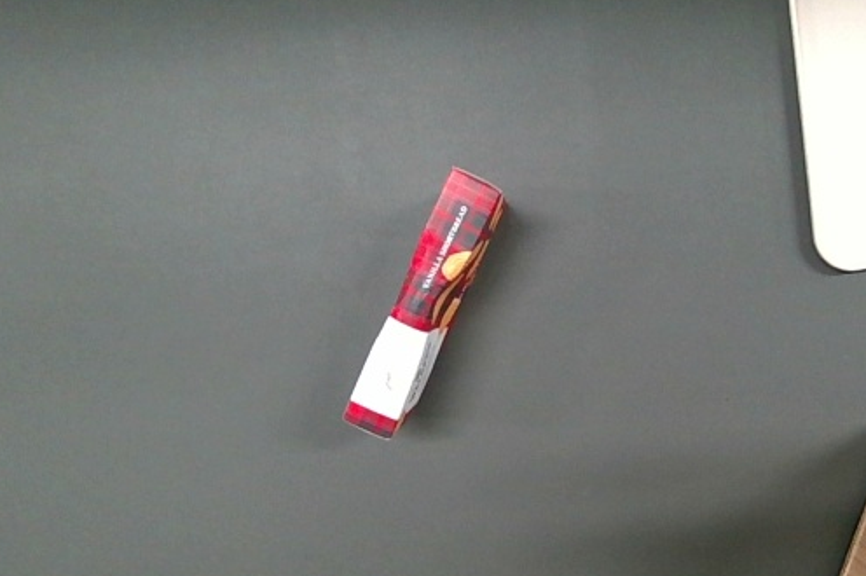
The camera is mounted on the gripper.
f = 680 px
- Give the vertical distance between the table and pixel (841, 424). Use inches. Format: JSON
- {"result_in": 0}
